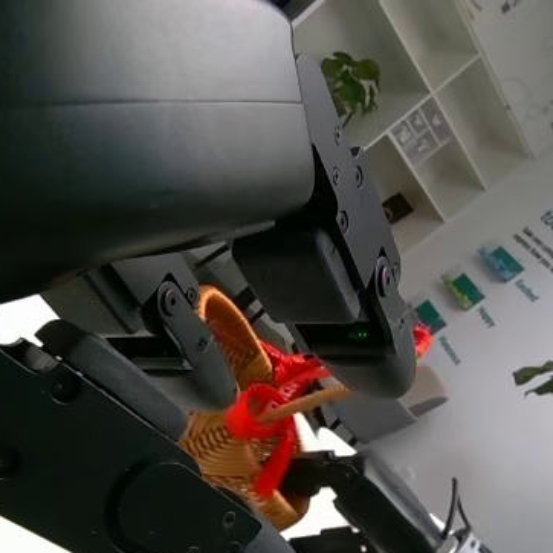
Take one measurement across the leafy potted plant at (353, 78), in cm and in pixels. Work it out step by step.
Real size ≈ 36.9 cm
Endpoints: (344, 52), (367, 114)
Apparent size = √((367 - 344)² + (114 - 52)²) = 66 px
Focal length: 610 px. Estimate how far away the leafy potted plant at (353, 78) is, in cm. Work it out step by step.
Distance from the camera = focal length × real size / apparent size = 610 × 36.9 / 66 = 341.0 cm
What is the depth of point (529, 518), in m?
2.71
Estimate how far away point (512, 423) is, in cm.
299.5
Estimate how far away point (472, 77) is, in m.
3.57
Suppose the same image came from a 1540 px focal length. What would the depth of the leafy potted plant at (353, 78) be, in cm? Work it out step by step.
Distance from the camera = focal length × real size / apparent size = 1540 × 36.9 / 66 = 861.0 cm
